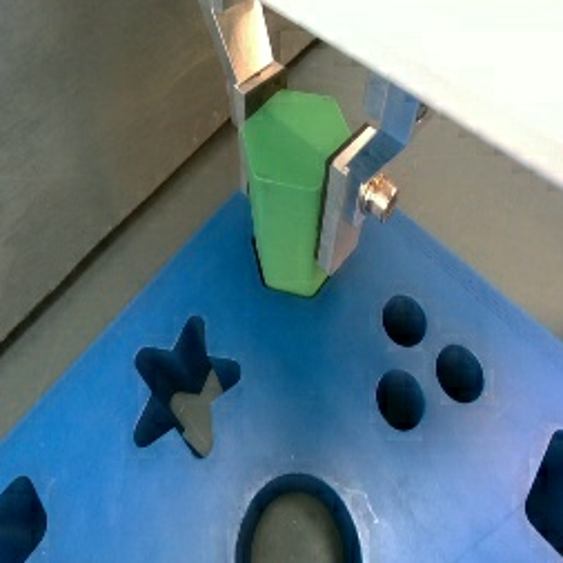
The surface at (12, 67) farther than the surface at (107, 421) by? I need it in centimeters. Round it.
Around 5 cm
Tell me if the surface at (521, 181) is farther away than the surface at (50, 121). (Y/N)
Y
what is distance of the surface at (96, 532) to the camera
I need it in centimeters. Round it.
Around 12 cm
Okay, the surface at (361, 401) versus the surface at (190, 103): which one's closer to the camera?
The surface at (361, 401)
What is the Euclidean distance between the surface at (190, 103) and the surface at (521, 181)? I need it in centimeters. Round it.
Around 23 cm
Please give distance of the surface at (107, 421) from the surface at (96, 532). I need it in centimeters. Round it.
Around 3 cm
